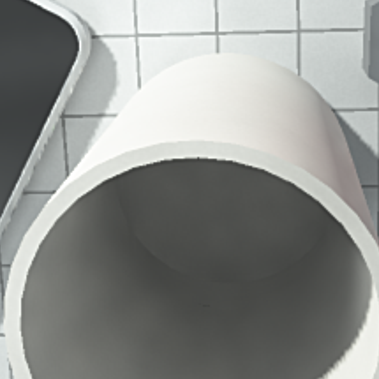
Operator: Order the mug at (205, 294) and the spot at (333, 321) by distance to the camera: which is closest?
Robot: spot at (333, 321)
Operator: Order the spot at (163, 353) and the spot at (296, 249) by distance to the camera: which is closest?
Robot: spot at (163, 353)
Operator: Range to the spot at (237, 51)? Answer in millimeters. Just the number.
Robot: 253
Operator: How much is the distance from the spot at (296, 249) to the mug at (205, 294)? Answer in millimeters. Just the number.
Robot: 30
